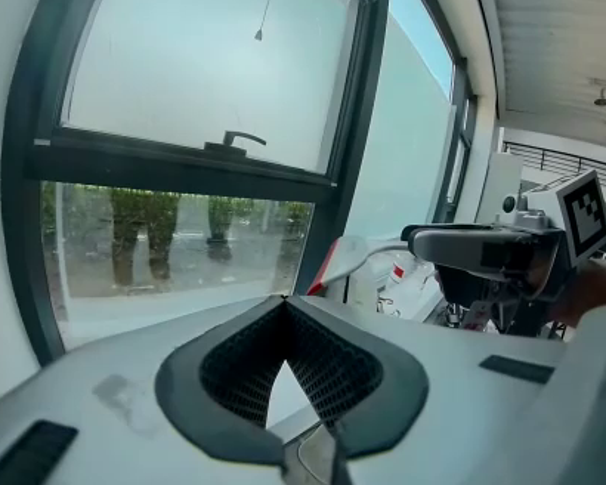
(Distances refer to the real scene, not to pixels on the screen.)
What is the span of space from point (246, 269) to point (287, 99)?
2.064 feet

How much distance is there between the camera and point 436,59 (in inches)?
50.65

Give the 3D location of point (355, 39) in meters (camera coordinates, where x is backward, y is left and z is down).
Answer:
(-0.610, -0.222, -0.742)

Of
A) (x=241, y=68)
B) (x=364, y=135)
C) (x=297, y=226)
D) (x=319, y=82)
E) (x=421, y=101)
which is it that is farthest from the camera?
(x=421, y=101)

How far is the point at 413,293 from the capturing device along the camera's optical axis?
1.506 metres

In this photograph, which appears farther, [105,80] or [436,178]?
[436,178]

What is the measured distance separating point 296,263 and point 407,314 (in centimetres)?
86.6

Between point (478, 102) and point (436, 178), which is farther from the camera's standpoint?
point (478, 102)

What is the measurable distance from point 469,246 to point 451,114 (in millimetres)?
2420

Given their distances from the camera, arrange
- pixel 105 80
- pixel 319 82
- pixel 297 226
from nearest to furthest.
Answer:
1. pixel 105 80
2. pixel 319 82
3. pixel 297 226

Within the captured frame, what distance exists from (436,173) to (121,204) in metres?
2.318

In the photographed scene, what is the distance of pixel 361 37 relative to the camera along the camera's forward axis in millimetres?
605

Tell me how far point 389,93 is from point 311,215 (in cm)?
77.6

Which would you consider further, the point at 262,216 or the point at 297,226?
the point at 297,226

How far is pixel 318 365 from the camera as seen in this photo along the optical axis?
0.094m

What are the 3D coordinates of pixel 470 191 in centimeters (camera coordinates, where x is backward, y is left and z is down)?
(-256.0, -222.1, -55.8)

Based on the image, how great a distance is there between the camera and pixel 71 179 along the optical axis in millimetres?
292

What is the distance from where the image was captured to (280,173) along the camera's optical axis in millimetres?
626

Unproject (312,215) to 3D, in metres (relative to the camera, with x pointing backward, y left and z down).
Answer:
(-0.915, -0.040, -0.111)

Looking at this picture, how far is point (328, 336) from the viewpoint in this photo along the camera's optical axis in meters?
0.085

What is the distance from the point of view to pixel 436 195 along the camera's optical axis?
79.50 inches

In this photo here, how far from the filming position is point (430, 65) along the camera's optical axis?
123.0 cm

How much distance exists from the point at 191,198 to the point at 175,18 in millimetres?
482
